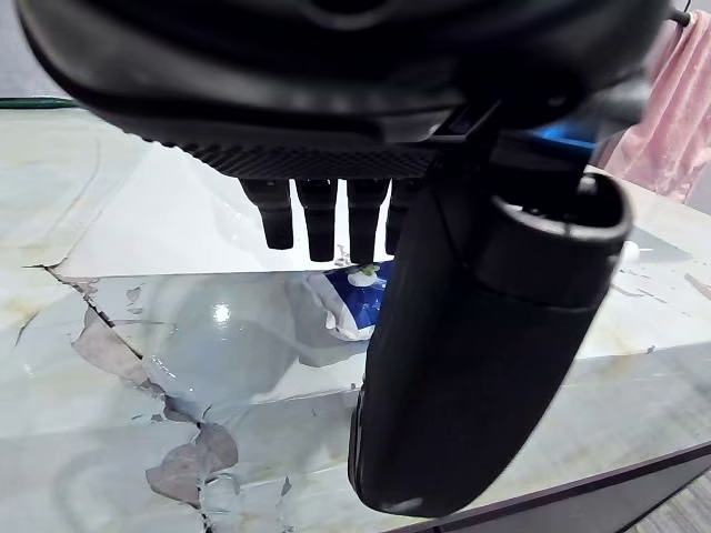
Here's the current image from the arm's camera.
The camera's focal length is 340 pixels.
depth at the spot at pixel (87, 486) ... 12 cm
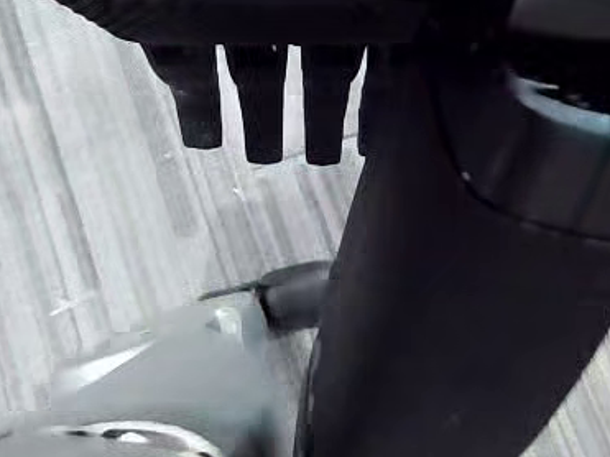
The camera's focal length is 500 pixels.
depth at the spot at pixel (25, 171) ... 67 cm
